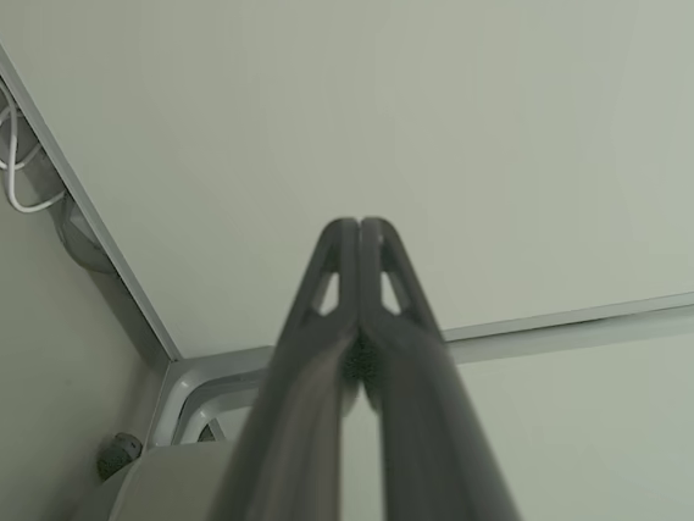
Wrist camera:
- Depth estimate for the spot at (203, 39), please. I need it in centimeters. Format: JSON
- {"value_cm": 66.1}
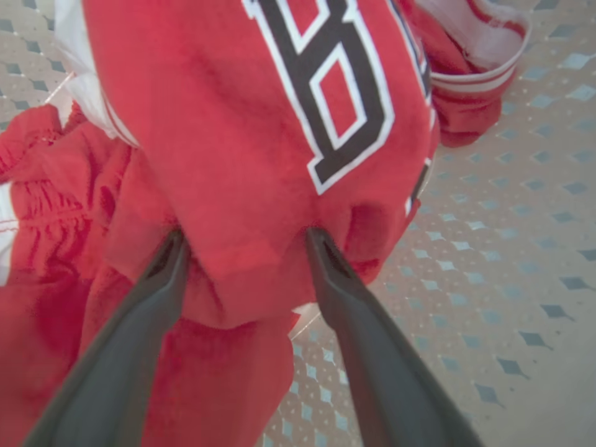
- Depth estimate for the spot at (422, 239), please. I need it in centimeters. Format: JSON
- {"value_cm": 16.6}
